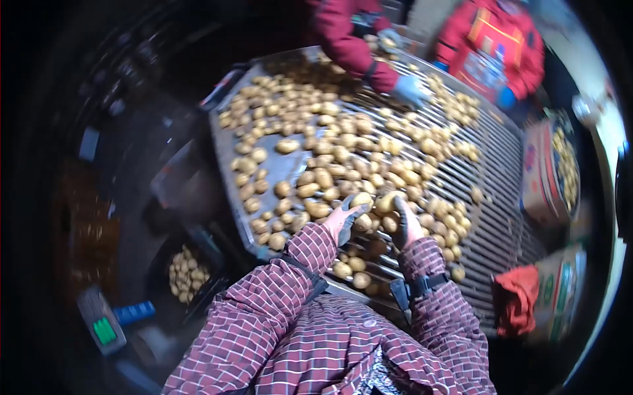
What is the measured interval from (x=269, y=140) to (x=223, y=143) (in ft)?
0.523

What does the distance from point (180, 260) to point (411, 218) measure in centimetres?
90.8

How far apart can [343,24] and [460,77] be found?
84.5 centimetres

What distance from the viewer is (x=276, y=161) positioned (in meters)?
0.601

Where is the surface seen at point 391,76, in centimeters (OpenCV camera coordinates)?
(20.7, -35.4, 51.5)

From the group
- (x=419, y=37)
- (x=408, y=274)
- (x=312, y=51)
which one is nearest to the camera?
(x=408, y=274)

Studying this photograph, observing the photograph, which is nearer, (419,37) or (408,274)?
(408,274)

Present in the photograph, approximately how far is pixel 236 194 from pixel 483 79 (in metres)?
1.335

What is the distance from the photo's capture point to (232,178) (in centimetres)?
56.3

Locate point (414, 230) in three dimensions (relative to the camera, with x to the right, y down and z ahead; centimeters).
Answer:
(18.6, 7.5, 38.2)

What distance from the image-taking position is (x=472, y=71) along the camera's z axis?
74.1 centimetres

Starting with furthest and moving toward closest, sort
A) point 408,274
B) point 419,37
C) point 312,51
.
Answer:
1. point 419,37
2. point 312,51
3. point 408,274

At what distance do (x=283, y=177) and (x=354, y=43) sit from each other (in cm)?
45.5

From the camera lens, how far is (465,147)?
2.004 feet

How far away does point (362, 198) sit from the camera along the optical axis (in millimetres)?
448

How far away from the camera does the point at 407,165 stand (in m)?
0.581

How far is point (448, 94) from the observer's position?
68.1 centimetres

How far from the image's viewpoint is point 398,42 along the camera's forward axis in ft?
2.084

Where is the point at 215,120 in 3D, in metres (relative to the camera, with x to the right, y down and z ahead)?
(-0.373, -0.252, 0.598)

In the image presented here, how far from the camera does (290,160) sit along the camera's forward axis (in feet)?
1.991

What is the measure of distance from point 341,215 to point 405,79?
46.9 centimetres
